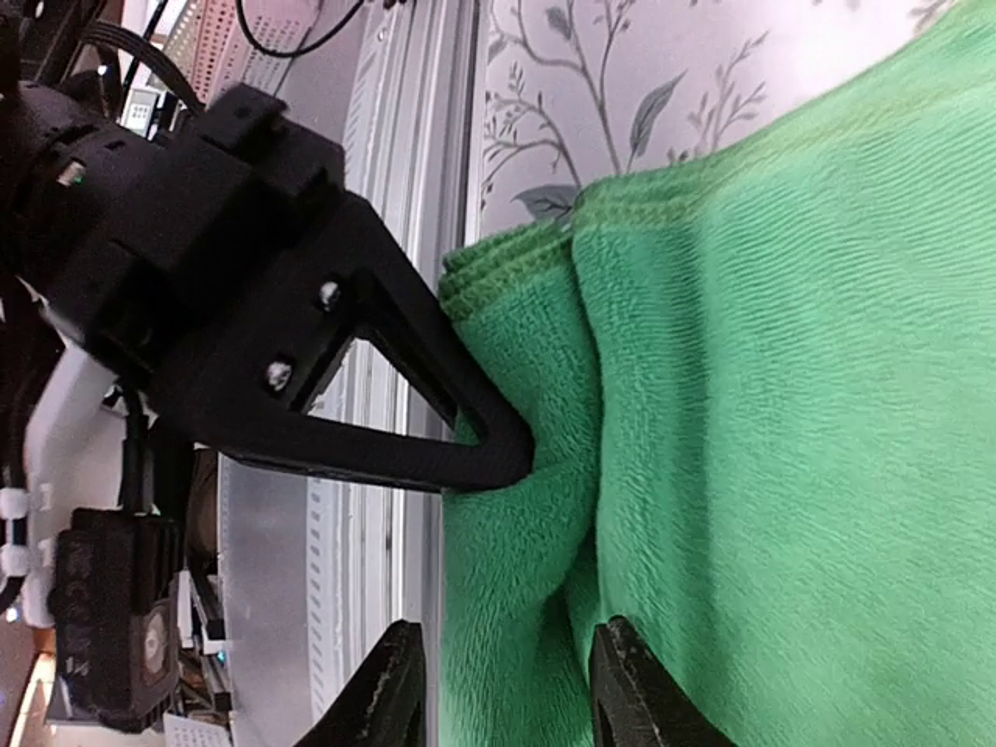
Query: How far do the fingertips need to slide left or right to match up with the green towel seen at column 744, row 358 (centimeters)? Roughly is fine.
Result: 5 centimeters to the right
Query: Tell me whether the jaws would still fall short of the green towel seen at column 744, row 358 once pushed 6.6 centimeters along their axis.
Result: No
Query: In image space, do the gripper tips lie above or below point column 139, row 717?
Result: Above
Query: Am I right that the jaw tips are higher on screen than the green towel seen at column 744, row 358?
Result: No
